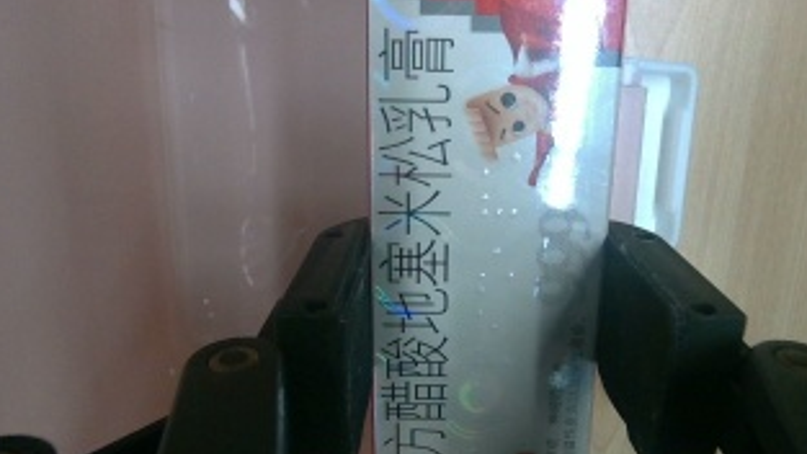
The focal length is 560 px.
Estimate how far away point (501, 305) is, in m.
0.093
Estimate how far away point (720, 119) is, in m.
0.235
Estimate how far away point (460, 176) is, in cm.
8.9
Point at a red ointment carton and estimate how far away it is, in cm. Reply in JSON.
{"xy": [496, 9], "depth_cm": 8.5}
